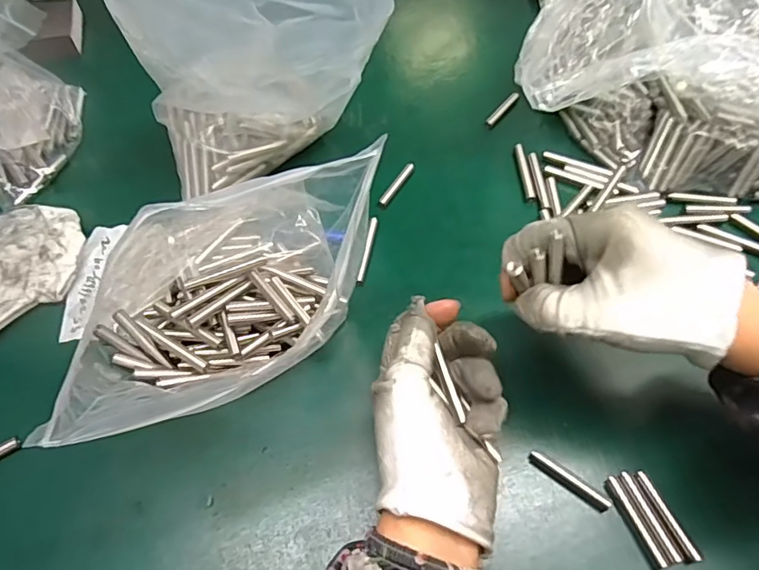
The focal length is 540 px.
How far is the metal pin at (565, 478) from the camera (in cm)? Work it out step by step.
Endpoints: (529, 452), (609, 509)
True size ≈ 5.7 cm
Size in pixels = √((609 - 529)² + (509 - 452)²) = 98 px
Depth = focal length · true size / size in pixels = 540 · 5.7 / 98 = 31.4 cm
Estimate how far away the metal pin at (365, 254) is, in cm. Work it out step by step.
Endpoints: (375, 217), (359, 284)
True size ≈ 5.1 cm
Size in pixels = √((375 - 359)² + (284 - 217)²) = 69 px
Depth = focal length · true size / size in pixels = 540 · 5.1 / 69 = 39.9 cm
